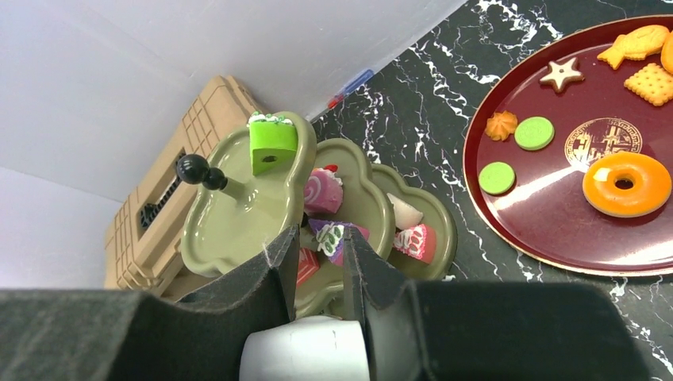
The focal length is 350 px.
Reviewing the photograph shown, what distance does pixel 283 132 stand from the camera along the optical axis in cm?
33.4

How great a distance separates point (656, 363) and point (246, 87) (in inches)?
28.26

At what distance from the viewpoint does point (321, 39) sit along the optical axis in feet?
2.10

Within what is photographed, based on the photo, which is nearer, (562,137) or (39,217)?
(562,137)

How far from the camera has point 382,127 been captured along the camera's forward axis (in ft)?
2.04

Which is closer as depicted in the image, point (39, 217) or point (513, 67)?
point (513, 67)

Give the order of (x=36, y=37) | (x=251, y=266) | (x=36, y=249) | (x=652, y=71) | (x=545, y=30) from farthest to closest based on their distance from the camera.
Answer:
(x=36, y=249), (x=36, y=37), (x=545, y=30), (x=652, y=71), (x=251, y=266)

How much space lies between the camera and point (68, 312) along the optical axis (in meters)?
0.03

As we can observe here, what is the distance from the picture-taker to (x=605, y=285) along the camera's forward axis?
1.142 feet

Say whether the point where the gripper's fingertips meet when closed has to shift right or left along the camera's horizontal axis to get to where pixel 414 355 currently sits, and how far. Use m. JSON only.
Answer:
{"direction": "right", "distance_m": 0.017}

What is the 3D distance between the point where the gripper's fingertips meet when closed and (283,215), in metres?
0.16

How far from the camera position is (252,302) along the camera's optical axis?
72 millimetres

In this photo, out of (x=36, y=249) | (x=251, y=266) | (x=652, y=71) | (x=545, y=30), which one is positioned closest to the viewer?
(x=251, y=266)

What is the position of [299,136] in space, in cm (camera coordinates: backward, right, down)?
(-33.4, -3.6, -5.5)

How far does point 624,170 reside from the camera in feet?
1.11

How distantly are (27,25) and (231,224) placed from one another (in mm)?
511

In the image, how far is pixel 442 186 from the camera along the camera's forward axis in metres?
0.51

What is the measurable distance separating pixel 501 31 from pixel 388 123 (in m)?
0.22

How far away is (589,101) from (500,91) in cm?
10.6

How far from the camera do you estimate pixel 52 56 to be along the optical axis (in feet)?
1.91

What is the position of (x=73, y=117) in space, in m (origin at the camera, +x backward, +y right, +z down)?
(-0.673, -0.521, -0.152)

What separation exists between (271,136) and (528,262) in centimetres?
32.4

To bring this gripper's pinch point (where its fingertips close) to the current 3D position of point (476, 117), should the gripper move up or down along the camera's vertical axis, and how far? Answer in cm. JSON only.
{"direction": "up", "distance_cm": 12.5}

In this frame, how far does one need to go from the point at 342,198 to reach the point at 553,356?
40.9cm

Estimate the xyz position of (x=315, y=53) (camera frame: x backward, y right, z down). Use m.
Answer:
(-0.662, -0.042, -0.271)

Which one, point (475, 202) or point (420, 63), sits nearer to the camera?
point (475, 202)

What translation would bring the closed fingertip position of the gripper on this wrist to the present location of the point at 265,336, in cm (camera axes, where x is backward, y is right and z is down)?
(7.2, -0.8, 1.5)
